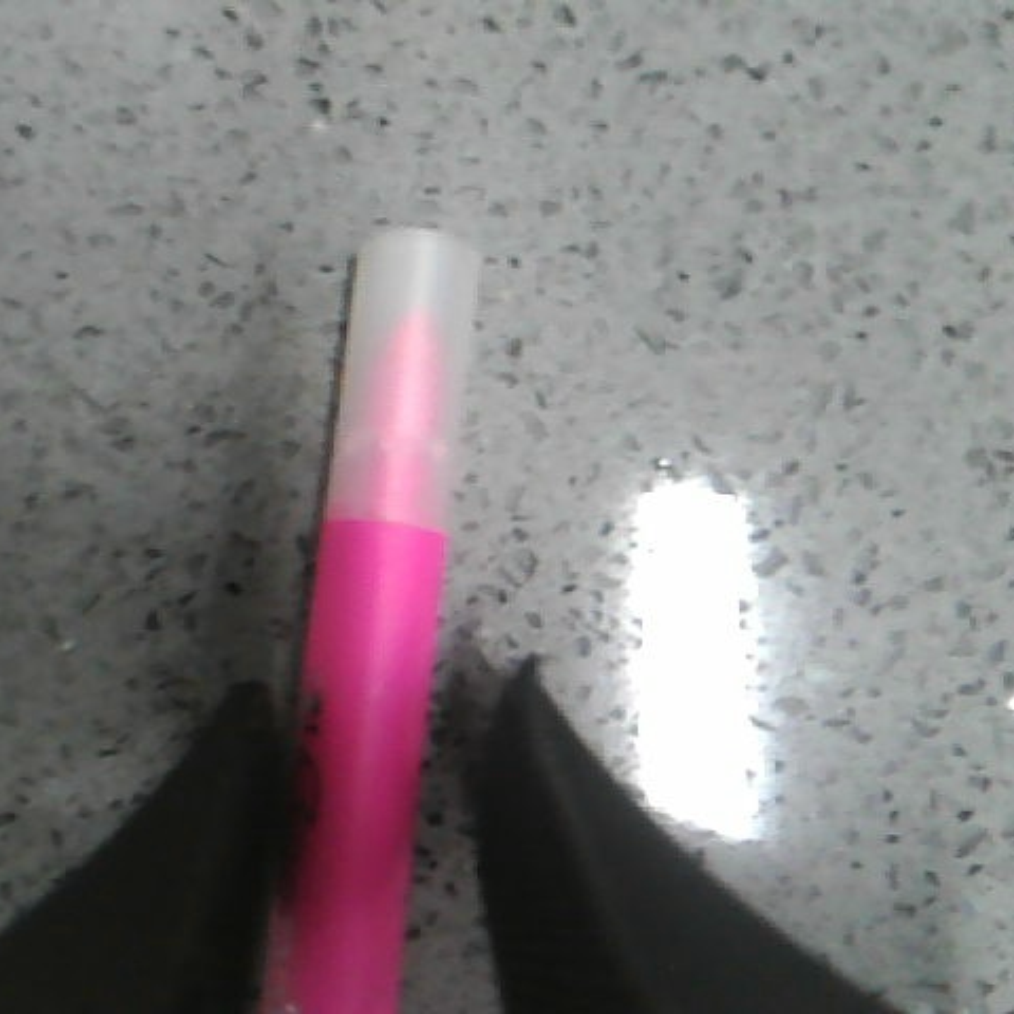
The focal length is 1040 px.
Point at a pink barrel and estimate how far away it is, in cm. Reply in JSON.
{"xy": [370, 784], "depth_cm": 10.9}
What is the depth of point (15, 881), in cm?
12.5
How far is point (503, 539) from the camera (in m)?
0.127
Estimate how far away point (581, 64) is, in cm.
13.4
